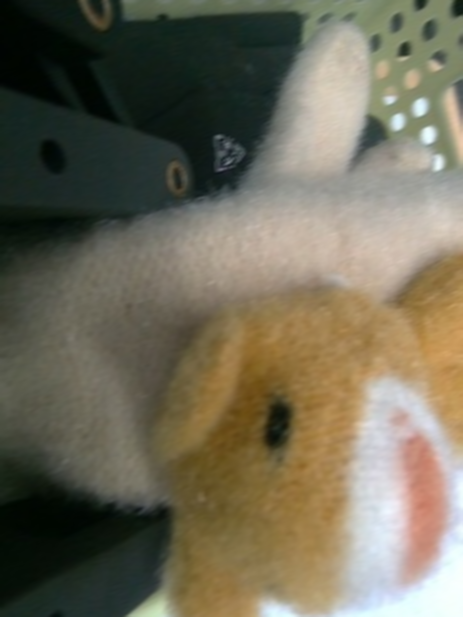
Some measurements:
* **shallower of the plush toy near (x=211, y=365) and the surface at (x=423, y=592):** plush toy near (x=211, y=365)
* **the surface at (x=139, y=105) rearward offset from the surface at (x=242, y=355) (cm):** 9.8
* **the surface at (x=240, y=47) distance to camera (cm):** 18.5
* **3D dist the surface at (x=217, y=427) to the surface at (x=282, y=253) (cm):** 3.2
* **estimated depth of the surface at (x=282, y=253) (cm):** 7.5
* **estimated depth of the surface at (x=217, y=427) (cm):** 6.5
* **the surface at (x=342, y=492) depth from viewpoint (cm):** 5.8
